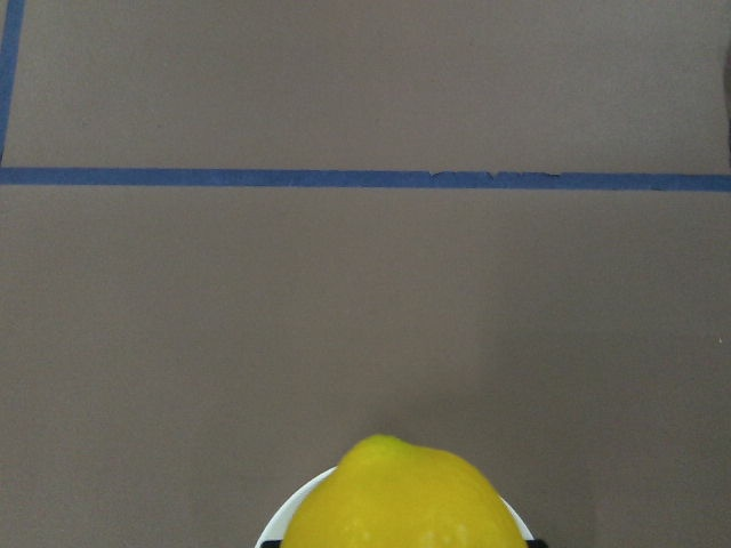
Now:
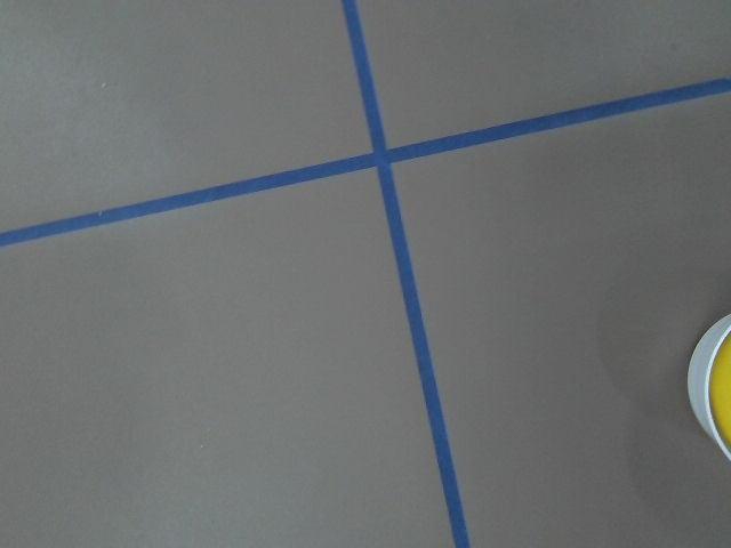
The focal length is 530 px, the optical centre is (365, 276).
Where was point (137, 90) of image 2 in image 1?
out of view
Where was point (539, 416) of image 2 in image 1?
out of view
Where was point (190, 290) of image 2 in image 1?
out of view
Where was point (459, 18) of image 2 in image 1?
[98, 22]
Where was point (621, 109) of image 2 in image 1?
[268, 172]
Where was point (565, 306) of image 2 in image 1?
[124, 420]
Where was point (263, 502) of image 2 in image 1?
out of view
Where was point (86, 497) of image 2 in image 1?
out of view
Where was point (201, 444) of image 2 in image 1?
out of view
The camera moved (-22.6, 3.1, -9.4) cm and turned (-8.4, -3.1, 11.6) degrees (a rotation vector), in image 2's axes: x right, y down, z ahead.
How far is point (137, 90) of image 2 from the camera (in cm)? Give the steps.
Same point in image 1: out of view, so can't triangulate
Depth by eye ≈ 38.5 cm
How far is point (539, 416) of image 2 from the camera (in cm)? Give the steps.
Same point in image 1: out of view, so can't triangulate
Depth by eye ≈ 36.2 cm
